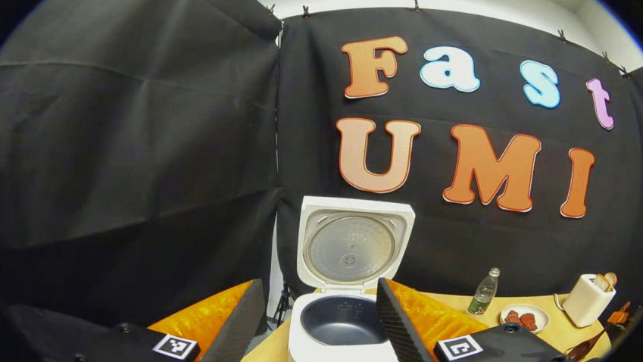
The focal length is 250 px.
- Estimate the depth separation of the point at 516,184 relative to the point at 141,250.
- 7.9in.
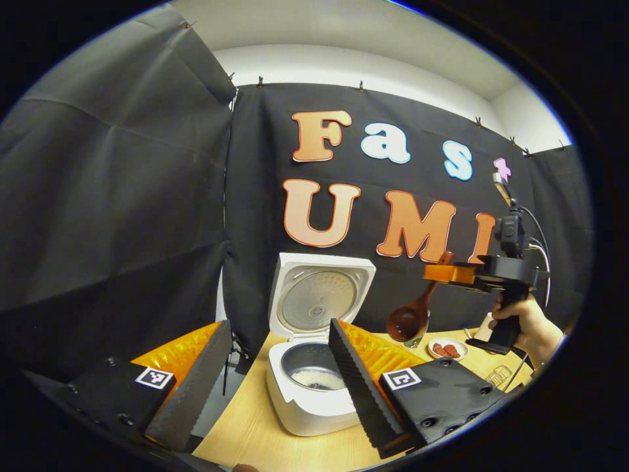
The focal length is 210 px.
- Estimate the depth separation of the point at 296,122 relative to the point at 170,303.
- 13.0in.
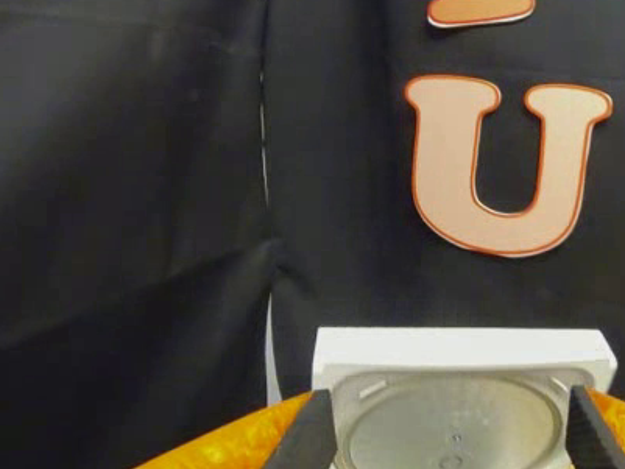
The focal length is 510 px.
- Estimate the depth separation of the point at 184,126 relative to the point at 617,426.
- 24.8in.
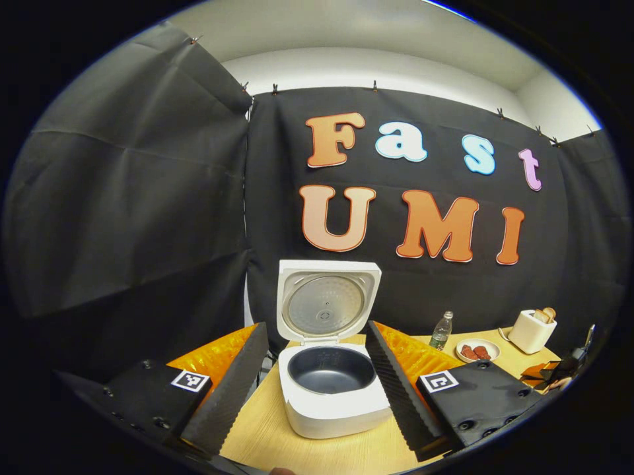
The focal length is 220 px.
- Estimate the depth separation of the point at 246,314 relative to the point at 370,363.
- 24.2in.
